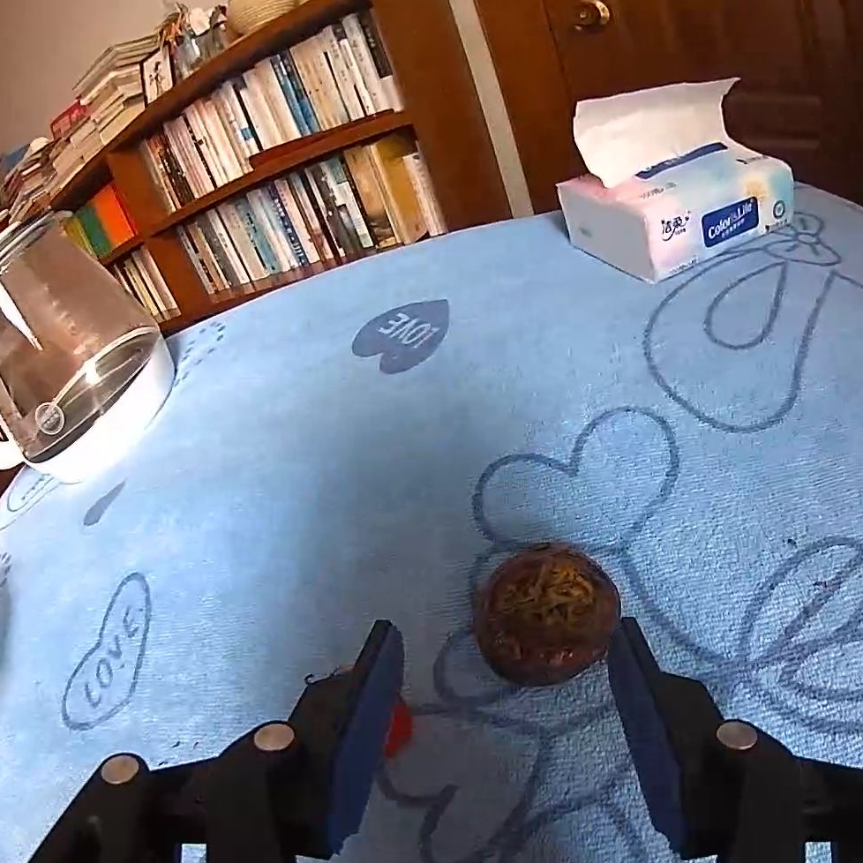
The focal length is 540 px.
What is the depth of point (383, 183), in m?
0.87
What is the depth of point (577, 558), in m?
0.15
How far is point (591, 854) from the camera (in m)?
0.11
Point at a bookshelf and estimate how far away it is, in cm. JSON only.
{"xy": [458, 119], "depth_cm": 82.8}
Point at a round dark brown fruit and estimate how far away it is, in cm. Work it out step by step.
Position in the image: (546, 610)
Endpoints: (485, 658), (606, 572)
Apparent span = √((606 - 485)² + (658 - 572)²) = 148 px
Real span ≈ 4.0 cm
Distance = focal length × real span / apparent span = 540 × 4.0 / 148 = 14.6 cm
